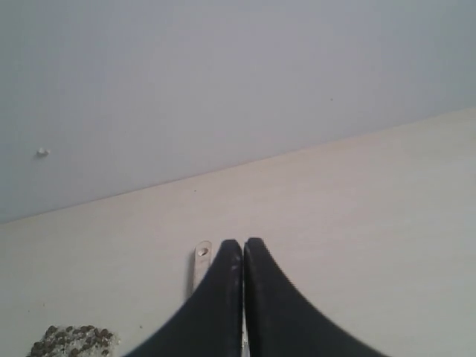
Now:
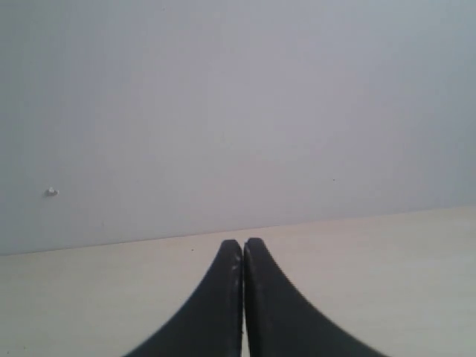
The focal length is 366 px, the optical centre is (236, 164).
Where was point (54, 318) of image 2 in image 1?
[67, 275]
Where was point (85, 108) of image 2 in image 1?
[54, 58]
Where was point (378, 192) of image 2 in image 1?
[380, 105]
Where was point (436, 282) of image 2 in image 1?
[445, 189]
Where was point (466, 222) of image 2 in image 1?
[474, 124]
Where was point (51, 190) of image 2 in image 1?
[41, 150]
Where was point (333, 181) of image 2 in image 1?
[331, 100]
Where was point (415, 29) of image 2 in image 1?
out of view
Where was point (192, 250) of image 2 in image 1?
[194, 191]
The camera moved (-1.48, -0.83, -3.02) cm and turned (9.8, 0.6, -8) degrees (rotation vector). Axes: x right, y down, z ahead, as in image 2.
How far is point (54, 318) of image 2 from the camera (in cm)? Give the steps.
Same point in image 1: (67, 275)
Lens distortion: small
With the camera's turn undone = (67, 275) rotated by (-9.8, -0.6, 8) degrees = (32, 321)
Parallax in x = 32 - 54 = -22 px
Pixels from centre = 32 - 236 = -204 px
Depth = (focal length * move right - pixels from centre * move ahead) / parallax = (366 * (-1.48) - (-204) * (-3.02)) / (-22) = (-541.68 - 616.08) / (-22) = -1157.76 / (-22) = 52.6 cm
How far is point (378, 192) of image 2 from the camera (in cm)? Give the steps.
Same point in image 1: (380, 105)
Lens distortion: small
With the camera's turn undone = (380, 105) rotated by (-9.8, -0.6, 8) degrees = (377, 188)
Parallax in y = 188 - 192 = -4 px, too small to triangulate
Estimated depth ~ 66.6 cm
